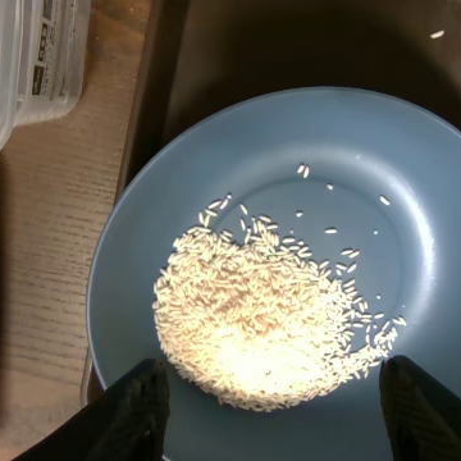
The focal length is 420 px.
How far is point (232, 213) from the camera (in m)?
0.213
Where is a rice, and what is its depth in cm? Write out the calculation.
Position in the image: (254, 318)
Edges: (213, 394), (308, 260)
Span in pixels = sqrt((308 - 213)^2 + (394 - 260)^2) = 164 px
Physical span: about 9.3 cm
Distance = focal length * physical span / span in pixels = 420 * 9.3 / 164 = 23.8 cm
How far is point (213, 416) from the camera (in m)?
0.229
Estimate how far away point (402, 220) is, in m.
0.225
